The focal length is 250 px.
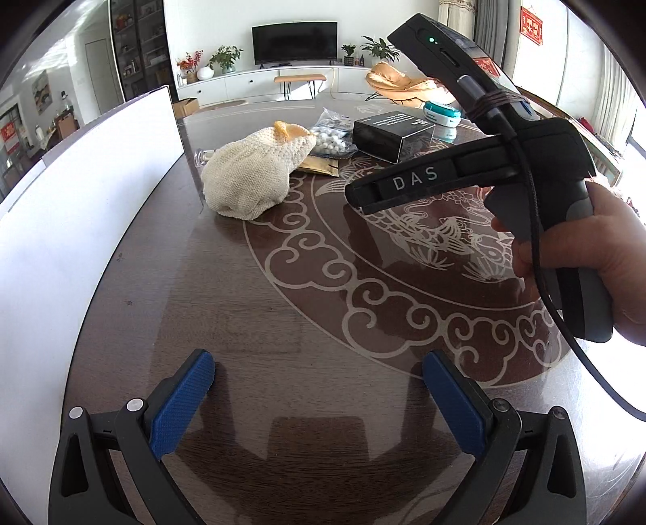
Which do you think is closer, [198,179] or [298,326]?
[298,326]

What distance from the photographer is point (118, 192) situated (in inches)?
6.27

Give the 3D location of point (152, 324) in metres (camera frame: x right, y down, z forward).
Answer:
(-0.099, 0.027, 0.126)

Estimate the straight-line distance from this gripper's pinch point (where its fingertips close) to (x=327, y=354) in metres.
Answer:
0.014

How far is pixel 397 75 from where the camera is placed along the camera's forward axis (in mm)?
1455

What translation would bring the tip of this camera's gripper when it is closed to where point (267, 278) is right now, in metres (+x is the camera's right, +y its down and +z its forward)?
(-0.029, -0.036, 0.015)

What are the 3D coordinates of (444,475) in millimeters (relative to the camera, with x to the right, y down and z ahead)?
(60, 92, 78)

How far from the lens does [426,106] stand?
34.1cm

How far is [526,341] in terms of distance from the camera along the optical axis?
11.5 cm

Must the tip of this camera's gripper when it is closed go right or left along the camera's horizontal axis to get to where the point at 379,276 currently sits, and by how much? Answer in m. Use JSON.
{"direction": "right", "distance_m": 0.038}

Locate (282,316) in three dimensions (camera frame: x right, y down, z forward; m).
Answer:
(-0.018, 0.019, 0.131)

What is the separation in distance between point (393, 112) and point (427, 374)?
0.305m

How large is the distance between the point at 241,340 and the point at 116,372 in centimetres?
8.6

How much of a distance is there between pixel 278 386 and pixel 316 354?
2.4 cm

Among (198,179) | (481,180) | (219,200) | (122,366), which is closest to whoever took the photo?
(481,180)

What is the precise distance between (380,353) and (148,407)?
105mm

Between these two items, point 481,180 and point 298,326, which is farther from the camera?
point 298,326

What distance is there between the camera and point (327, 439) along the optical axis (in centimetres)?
9.4

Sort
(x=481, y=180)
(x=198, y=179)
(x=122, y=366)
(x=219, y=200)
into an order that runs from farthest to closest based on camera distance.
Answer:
(x=198, y=179)
(x=219, y=200)
(x=122, y=366)
(x=481, y=180)

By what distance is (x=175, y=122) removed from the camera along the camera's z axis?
0.231 m

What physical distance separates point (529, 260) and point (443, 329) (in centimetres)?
7.1

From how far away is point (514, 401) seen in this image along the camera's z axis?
0.308ft

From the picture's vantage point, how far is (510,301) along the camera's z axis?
0.132 meters

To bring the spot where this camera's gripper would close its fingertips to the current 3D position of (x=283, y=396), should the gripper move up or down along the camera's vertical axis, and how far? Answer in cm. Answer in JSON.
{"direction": "down", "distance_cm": 1.9}

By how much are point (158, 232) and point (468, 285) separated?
9.31 inches

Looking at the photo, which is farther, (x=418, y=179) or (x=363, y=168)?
(x=363, y=168)

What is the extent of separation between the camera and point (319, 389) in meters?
0.108
